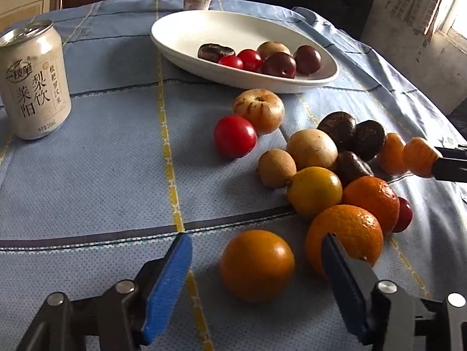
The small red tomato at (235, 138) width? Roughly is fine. The small red tomato at (235, 138): about 3 cm.
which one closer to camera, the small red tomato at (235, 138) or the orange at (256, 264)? Going with the orange.
